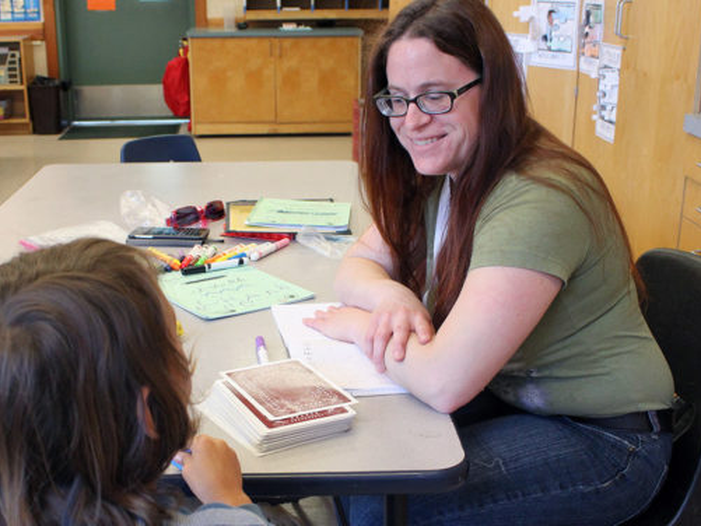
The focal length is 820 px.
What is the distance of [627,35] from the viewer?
10.7ft

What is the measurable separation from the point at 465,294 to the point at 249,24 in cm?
692

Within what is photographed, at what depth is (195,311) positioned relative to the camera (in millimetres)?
1509

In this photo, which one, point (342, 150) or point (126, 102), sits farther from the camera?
point (126, 102)

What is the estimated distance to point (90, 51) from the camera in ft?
25.3

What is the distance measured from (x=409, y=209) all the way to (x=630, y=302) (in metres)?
0.45

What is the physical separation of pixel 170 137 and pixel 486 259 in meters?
2.07

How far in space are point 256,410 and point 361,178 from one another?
2.09 ft

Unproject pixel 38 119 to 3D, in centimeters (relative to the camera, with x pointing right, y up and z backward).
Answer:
(-280, 129, -727)

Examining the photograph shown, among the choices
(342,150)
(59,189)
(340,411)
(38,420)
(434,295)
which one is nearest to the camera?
(38,420)

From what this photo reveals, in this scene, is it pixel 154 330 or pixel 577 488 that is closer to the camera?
pixel 154 330

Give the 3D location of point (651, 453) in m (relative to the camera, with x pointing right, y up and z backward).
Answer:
(0.45, -0.28, -1.24)

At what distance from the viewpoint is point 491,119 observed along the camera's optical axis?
1278 mm

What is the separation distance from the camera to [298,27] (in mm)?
7257

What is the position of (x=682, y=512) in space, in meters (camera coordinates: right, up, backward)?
(0.50, -0.38, -1.27)

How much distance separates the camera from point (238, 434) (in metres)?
1.10

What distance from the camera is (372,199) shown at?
1.57 metres

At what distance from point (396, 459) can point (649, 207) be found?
7.54 ft

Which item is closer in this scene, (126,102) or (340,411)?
(340,411)

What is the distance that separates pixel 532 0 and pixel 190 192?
2570 mm

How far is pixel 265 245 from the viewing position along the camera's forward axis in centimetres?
189

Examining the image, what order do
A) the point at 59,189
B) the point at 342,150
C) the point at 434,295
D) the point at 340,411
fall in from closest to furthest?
the point at 340,411 < the point at 434,295 < the point at 59,189 < the point at 342,150

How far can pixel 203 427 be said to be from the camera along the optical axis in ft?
3.66
